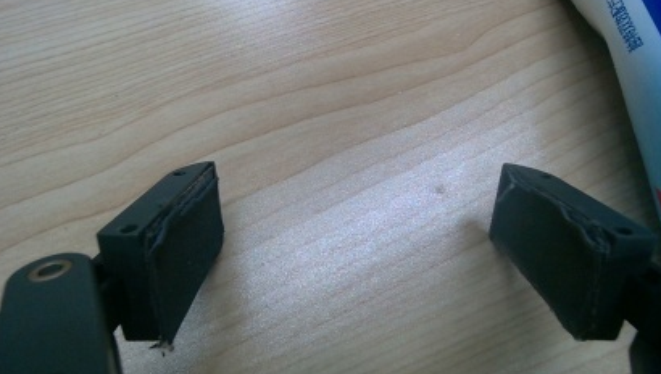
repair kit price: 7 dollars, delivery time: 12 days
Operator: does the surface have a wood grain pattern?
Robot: yes, it does
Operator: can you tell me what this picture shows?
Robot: two dark gripper jaws sit open over a light wood-grain surface, with part of a white and blue packaged item at the top right.
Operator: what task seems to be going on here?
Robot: it's not clear, but an open gripper is held over a table with nothing between its jaws.
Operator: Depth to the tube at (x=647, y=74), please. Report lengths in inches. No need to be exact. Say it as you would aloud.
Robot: Four inches.
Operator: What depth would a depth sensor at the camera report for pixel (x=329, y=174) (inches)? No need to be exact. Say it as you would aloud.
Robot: Four inches.
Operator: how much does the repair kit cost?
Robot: the repair kit costs 7 dollars.
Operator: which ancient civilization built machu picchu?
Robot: the inca
